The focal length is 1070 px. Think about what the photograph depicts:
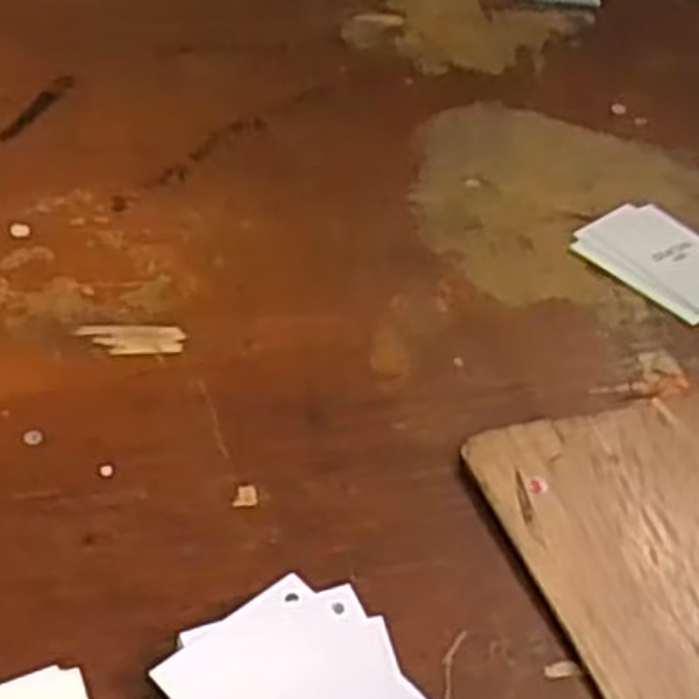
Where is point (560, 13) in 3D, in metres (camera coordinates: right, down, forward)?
(0.166, -0.262, 0.858)

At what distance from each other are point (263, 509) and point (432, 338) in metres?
0.145

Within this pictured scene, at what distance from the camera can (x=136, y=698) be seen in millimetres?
398

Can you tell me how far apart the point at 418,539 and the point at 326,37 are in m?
0.454

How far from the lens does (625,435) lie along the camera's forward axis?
1.719ft

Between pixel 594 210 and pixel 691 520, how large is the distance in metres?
0.244

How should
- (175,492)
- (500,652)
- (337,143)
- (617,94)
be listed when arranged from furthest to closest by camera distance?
(617,94), (337,143), (175,492), (500,652)

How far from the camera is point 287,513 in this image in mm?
475

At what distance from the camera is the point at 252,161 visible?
2.206 feet

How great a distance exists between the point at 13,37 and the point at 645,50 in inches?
18.05

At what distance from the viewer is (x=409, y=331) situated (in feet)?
1.866

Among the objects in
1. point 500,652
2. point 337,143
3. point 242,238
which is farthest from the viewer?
point 337,143

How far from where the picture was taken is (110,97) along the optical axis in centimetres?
70.9

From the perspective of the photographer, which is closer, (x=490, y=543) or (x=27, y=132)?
(x=490, y=543)

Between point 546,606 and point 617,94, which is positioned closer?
point 546,606

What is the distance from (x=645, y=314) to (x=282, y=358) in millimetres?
209

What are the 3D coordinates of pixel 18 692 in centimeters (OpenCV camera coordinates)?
(-11.2, 11.6, 35.8)

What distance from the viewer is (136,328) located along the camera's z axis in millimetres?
553

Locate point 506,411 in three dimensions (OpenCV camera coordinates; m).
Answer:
(0.078, 0.031, 0.535)

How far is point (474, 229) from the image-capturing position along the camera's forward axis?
0.645 meters

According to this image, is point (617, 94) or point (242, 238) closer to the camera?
point (242, 238)

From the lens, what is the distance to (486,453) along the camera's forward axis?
19.81 inches

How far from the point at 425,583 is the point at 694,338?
0.235 metres
